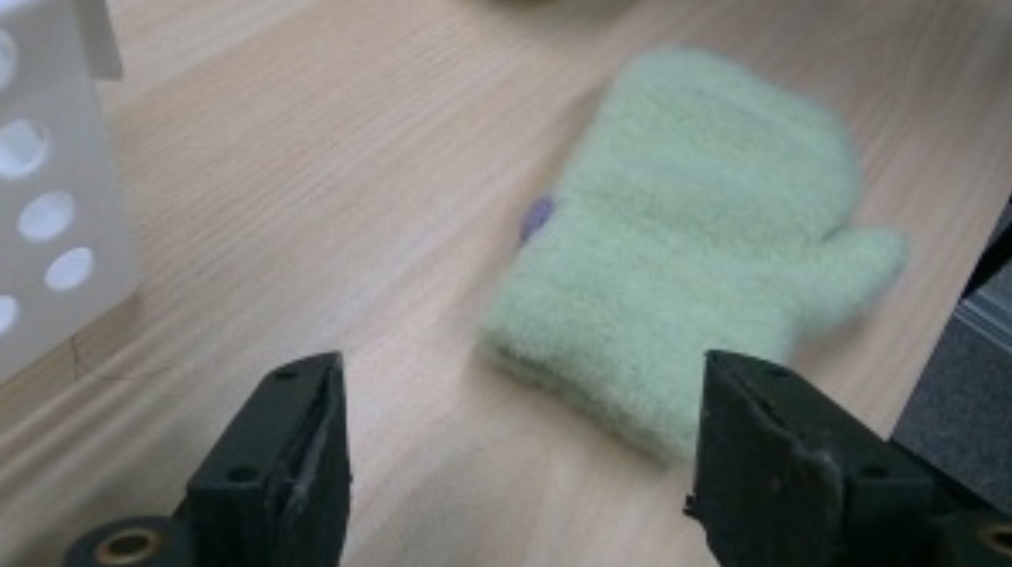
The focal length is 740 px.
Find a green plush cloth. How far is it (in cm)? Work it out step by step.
Location: (694, 256)
Edges: (562, 176), (825, 332)
Apparent size = √((825 - 562)² + (332 - 176)²) = 306 px
Real size ≈ 7.3 cm
Distance = focal length × real size / apparent size = 740 × 7.3 / 306 = 17.7 cm
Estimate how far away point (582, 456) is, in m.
0.156
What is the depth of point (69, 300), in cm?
13.5
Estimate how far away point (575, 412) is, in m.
0.161
